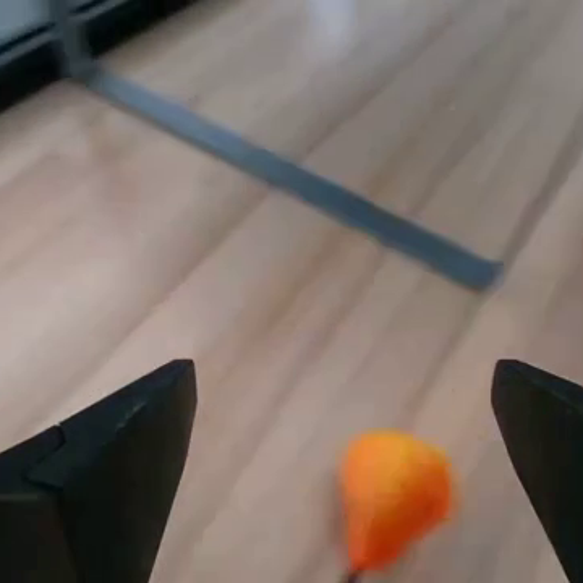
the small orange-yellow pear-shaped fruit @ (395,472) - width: 2.7 cm
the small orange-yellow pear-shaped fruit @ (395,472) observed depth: 12.7 cm
